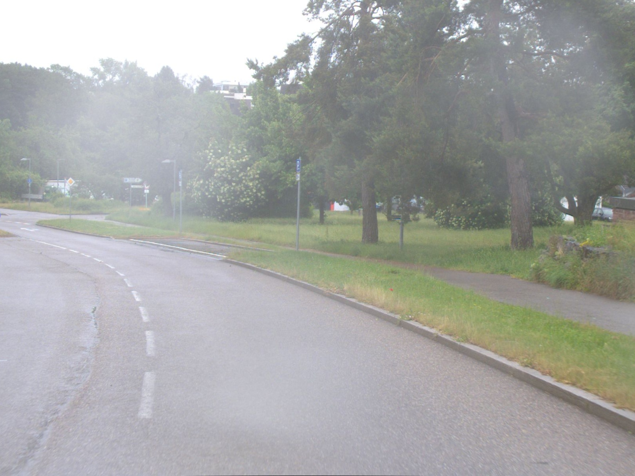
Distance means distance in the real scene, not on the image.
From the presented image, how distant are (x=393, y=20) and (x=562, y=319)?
33110mm

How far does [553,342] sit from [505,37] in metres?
23.4

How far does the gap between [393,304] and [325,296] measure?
13.2 ft

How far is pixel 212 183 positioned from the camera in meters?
77.7

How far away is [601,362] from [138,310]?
1033cm

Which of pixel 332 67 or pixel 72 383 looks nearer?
pixel 72 383

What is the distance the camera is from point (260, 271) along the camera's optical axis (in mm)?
33135

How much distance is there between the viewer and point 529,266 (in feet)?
104

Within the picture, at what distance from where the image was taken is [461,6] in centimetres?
3577

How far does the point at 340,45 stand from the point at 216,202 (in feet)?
98.1

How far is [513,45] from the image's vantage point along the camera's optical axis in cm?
3625

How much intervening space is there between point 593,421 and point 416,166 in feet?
100

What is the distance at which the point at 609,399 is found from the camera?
415 inches

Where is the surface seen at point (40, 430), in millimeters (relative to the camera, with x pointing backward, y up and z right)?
(-9859, -1387, -2014)

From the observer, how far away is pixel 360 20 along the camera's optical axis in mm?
49985

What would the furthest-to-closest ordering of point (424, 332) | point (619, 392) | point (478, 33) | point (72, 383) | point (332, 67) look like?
point (332, 67) → point (478, 33) → point (424, 332) → point (72, 383) → point (619, 392)

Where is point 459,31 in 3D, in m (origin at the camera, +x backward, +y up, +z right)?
(-41.80, 6.31, 4.37)

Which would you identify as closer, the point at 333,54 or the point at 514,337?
the point at 514,337

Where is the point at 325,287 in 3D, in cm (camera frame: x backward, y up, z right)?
(-2566, -93, 15)

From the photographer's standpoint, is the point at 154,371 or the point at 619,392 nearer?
the point at 619,392

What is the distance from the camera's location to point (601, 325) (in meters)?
17.8

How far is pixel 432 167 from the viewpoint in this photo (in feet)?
143

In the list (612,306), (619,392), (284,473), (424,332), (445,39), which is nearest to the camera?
(284,473)
